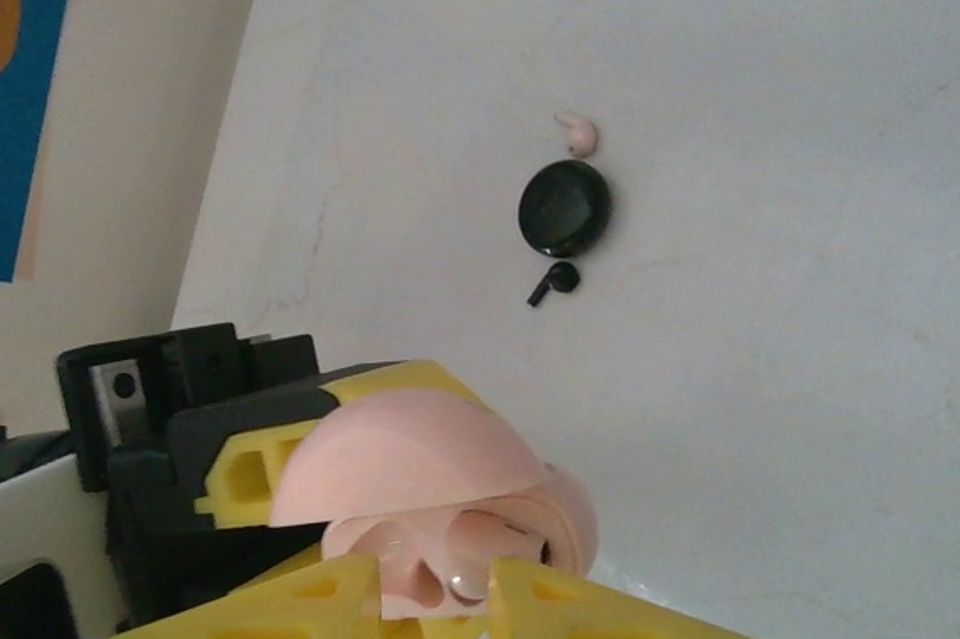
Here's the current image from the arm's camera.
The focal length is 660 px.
The sideways and vertical offset from the gripper's axis to the pale pink earbud at (580, 128) is 0.075 m to the right and 0.021 m up.
The approach-axis offset between the TCP and the round black disc at (565, 205) is 0.254 m.
Laterally, the round black disc at (565, 205) lies away from the gripper tips by 0.065 m to the right.
